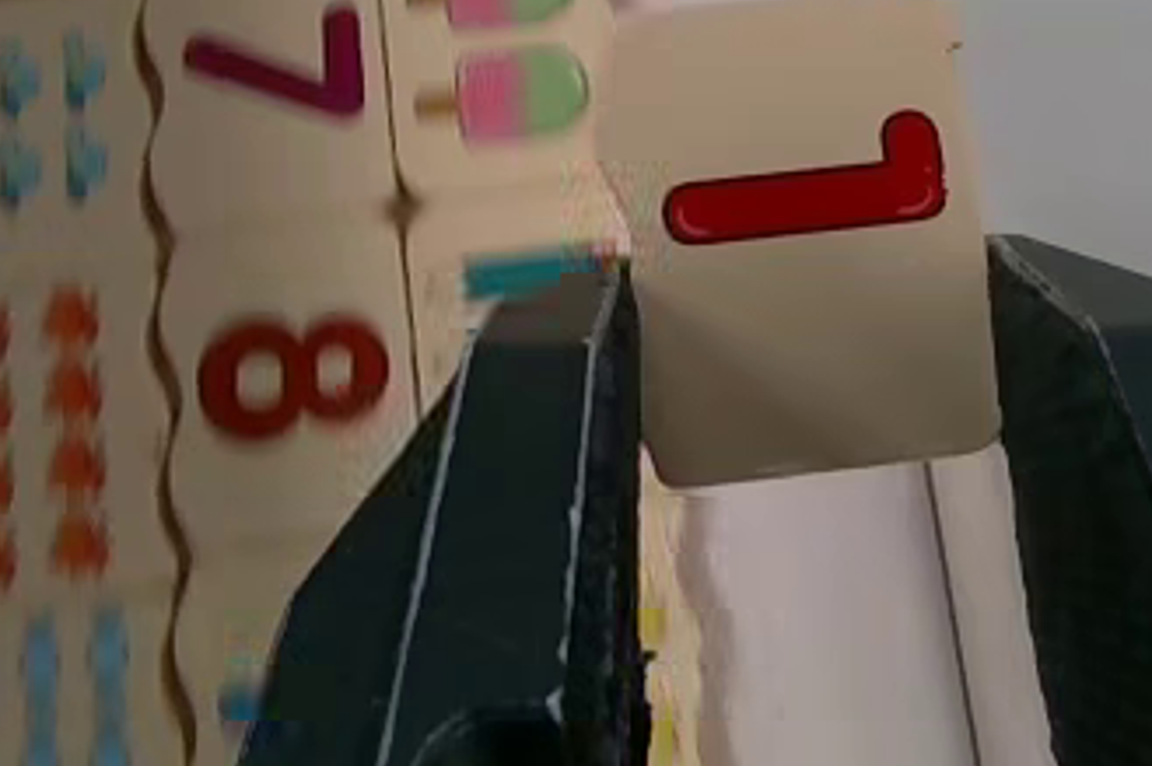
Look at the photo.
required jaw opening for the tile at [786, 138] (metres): 0.024
